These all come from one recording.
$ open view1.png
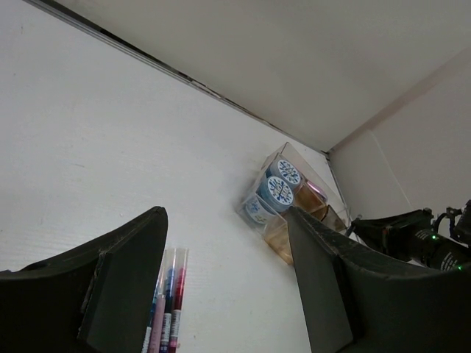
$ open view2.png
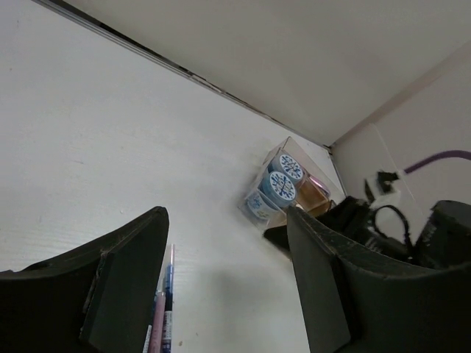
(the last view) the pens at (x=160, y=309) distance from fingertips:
24 cm.
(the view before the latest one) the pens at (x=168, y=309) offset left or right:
8 cm left.
